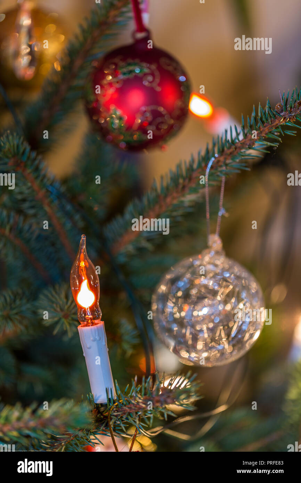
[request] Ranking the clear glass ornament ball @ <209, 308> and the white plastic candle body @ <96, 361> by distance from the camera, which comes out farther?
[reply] the clear glass ornament ball
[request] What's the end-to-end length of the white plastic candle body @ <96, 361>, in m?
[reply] 0.038 meters
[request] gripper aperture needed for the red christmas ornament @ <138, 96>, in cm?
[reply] 6.5 centimeters
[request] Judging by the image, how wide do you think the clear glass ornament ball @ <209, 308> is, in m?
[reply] 0.069 meters
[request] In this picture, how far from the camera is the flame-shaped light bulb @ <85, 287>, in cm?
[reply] 26.4 centimeters
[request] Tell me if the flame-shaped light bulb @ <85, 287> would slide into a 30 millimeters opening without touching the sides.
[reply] yes
